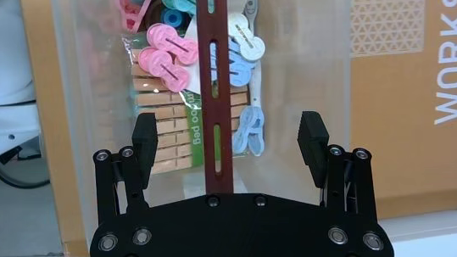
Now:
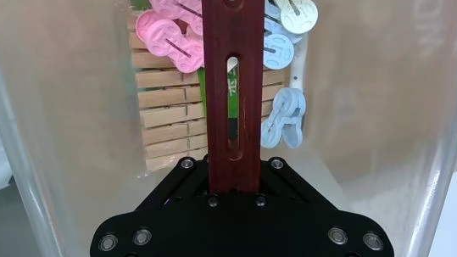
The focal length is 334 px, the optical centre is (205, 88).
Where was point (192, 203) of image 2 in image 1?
on the gripper
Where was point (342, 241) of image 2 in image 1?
on the gripper
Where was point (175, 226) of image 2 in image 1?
on the gripper
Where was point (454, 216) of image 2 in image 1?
out of view
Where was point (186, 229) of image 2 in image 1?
on the gripper
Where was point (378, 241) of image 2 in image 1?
on the gripper
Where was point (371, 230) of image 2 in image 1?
on the gripper
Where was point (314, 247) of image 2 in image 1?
on the gripper
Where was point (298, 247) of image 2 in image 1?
on the gripper
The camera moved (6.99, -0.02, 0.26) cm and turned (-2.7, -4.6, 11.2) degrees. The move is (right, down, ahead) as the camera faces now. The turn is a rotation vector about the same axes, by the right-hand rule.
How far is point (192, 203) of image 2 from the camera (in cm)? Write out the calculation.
Same point in image 1: it moves with the camera, so can't triangulate
Depth: about 12.4 cm
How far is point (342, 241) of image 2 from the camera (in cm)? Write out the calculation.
Same point in image 1: it moves with the camera, so can't triangulate
Depth: about 10.8 cm
